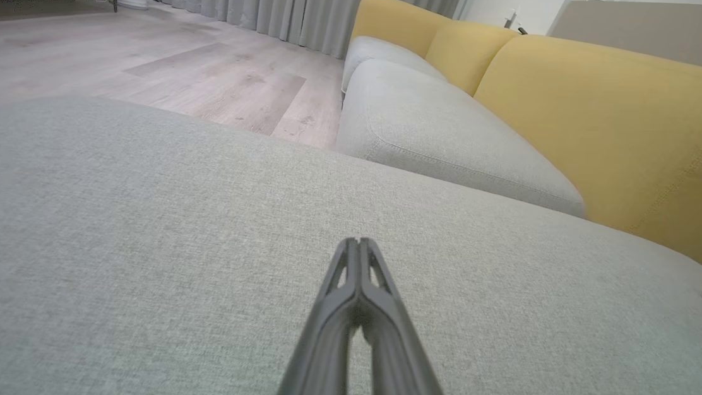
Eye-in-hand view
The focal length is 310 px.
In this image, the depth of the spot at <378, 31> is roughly 2.67 m.
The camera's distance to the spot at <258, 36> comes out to 3.07 m.
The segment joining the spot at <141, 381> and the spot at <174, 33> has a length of 2.67 m.
